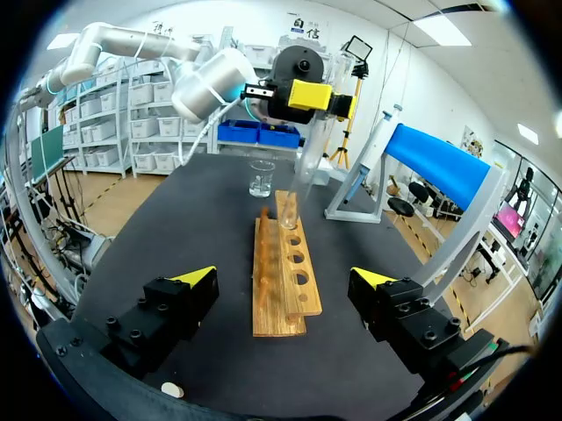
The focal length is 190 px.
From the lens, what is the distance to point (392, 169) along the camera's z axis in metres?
2.387

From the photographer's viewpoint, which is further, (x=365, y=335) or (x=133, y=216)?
(x=133, y=216)

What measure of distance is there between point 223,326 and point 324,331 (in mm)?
137

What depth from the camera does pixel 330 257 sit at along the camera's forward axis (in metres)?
0.340

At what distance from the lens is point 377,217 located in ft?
1.521

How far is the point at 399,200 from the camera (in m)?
1.754

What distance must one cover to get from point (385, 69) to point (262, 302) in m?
2.950

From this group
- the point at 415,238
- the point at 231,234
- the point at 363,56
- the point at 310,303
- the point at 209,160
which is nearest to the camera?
the point at 310,303

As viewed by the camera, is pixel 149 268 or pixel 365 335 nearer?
pixel 365 335

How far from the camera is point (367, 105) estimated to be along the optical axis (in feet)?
6.876

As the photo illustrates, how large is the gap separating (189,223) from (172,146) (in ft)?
7.173

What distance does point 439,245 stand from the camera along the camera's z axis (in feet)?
5.644

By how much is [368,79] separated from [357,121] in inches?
25.87

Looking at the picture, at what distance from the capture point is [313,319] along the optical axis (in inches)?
8.91

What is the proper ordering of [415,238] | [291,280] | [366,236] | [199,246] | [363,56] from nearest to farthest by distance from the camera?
[291,280], [199,246], [366,236], [363,56], [415,238]

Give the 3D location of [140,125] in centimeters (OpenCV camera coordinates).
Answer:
(-166.9, -92.3, 152.0)

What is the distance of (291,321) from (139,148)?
8.926 ft

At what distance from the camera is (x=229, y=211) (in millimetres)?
415

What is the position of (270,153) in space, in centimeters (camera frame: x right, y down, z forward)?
(-17.2, -60.0, 210.4)

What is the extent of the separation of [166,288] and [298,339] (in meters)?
0.208

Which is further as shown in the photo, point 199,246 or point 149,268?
point 199,246

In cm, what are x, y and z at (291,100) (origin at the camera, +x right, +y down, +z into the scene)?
(0.6, -9.2, 14.5)

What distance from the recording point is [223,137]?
1.749 meters
